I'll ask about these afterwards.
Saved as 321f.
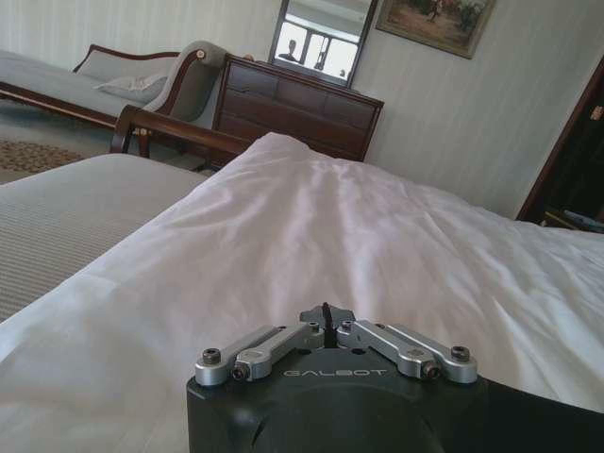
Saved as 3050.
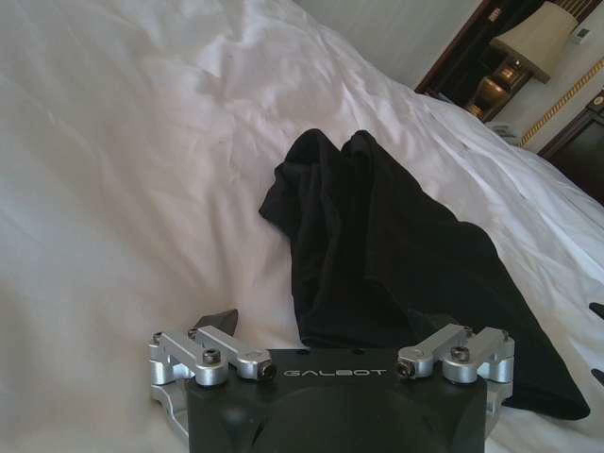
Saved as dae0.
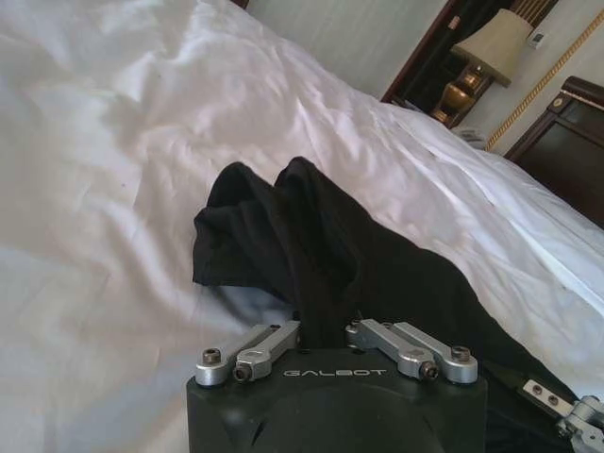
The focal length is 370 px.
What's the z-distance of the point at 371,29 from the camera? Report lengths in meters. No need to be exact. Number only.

3.3

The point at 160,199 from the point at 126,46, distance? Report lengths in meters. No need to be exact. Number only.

0.3

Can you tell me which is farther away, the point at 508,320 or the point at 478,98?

point at 478,98

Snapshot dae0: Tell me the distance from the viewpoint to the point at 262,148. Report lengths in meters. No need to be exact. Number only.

0.5

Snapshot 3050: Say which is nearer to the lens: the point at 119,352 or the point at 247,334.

point at 119,352

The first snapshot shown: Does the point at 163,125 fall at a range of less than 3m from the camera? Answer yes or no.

yes

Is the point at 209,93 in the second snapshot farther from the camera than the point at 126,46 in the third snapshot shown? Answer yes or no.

no

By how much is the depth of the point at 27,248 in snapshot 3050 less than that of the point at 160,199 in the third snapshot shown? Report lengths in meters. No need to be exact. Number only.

0.1

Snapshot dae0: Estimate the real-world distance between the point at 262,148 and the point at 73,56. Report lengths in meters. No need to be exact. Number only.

0.2

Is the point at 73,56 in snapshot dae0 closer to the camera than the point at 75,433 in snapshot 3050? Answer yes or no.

no

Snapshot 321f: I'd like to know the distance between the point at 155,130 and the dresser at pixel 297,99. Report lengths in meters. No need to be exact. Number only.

1.5

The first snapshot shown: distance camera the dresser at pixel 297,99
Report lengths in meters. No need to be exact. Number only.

2.6

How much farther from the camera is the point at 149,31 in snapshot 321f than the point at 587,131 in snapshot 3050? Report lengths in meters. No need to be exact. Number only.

1.0

